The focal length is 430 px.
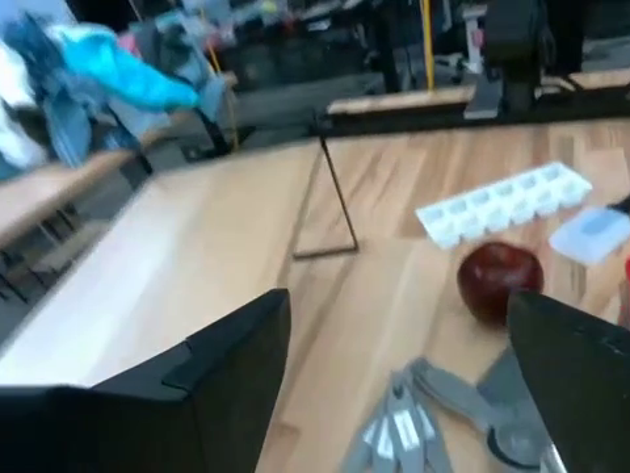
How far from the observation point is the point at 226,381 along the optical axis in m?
0.07

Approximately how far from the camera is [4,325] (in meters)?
2.53

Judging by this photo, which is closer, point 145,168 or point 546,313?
point 546,313

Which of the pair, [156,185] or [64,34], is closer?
[156,185]

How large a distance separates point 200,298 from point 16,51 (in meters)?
1.35

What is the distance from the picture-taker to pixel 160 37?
148.7 centimetres

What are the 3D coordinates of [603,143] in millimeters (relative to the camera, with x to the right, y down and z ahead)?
(407, -131, 563)

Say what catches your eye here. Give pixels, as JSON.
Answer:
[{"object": "thin black leg", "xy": [340, 197]}]

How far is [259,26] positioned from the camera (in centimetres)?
249.1

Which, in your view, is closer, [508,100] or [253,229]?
[253,229]

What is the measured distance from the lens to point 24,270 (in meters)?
2.88

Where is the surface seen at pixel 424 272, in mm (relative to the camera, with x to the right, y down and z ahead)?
(126, 41, 477)

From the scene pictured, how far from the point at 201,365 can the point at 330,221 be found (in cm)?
55.7

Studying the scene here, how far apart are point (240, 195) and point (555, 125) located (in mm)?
530

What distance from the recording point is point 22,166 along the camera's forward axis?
1.39 meters

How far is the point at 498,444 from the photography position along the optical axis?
0.29 m

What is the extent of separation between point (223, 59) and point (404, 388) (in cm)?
268.8

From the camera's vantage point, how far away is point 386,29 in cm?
248.0
